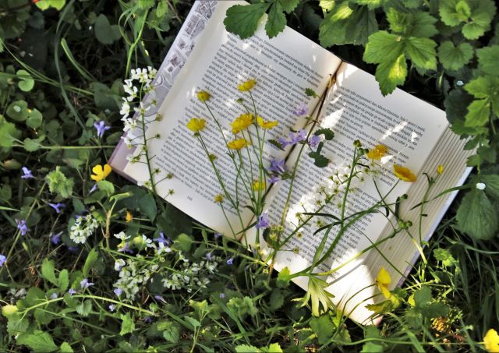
Measured across, the serrated leaf seen at 245,19 comes to 30 mm.
Physically, the small white flower cluster seen at 192,274 is about 55 mm in length.
Physically, the yellow flower on grass seen at 383,282 is about 28 mm in length.
The book page seen at 316,182 measures 114 mm across.
